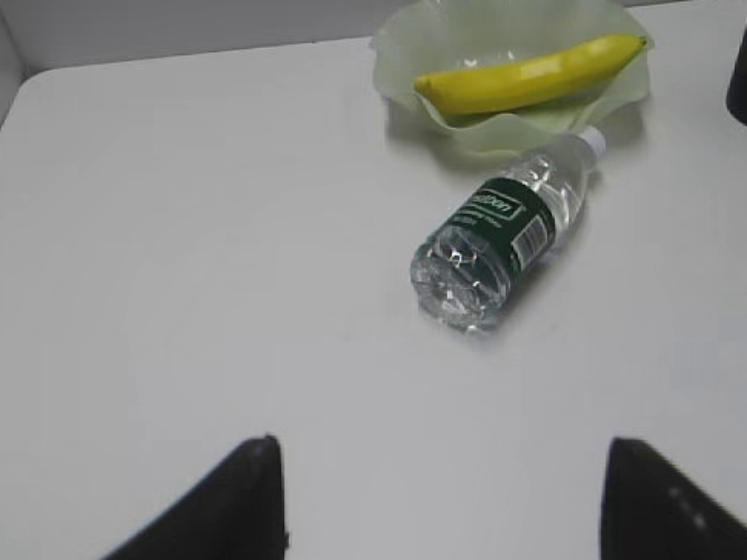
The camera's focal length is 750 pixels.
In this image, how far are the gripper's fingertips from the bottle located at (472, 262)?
Around 31.4 centimetres.
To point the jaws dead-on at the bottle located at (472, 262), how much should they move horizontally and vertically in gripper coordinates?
Right: 2.4 centimetres, then down: 6.8 centimetres.
